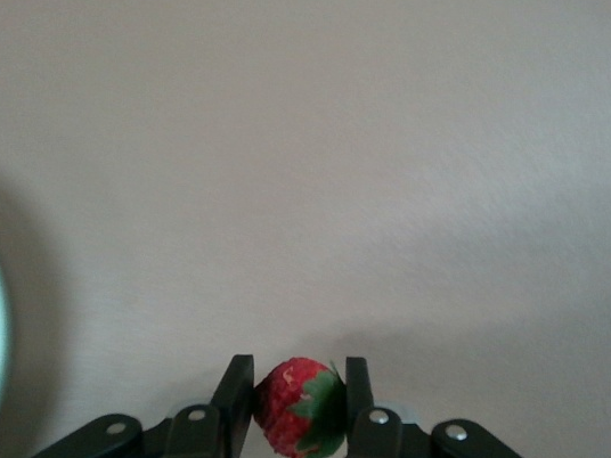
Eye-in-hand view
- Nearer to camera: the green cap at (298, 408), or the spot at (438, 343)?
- The green cap at (298, 408) is nearer.
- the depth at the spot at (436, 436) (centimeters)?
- Estimated at 10.7cm.
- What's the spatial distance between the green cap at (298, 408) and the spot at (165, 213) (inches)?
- It comes to 4.8in.
